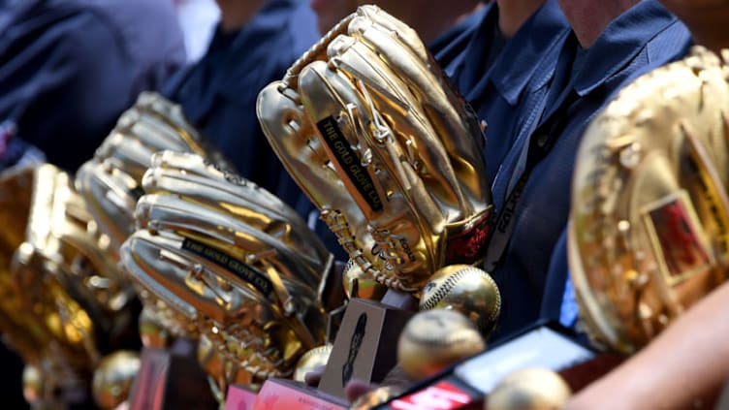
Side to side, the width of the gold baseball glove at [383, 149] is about 0.19 m.
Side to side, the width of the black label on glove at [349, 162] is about 0.02 m.
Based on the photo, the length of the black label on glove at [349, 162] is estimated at 0.11 m.
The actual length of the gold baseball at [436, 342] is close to 0.07 m.
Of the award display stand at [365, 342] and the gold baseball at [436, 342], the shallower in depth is the gold baseball.
